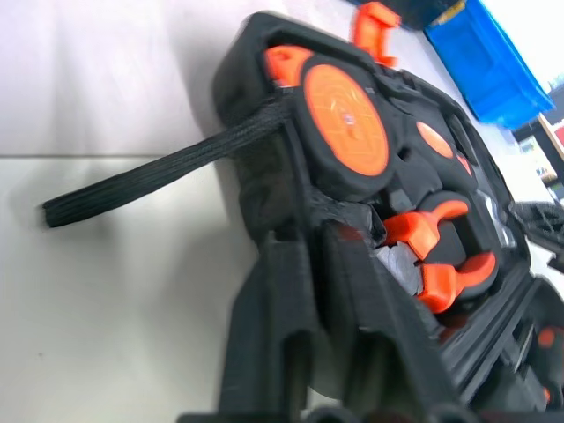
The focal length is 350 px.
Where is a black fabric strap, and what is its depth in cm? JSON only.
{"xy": [168, 172], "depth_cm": 9.6}
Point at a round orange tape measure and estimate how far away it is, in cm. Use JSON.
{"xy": [345, 116], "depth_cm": 12.8}
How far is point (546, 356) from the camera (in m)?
0.211
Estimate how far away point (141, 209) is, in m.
0.098
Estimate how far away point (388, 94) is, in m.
0.174
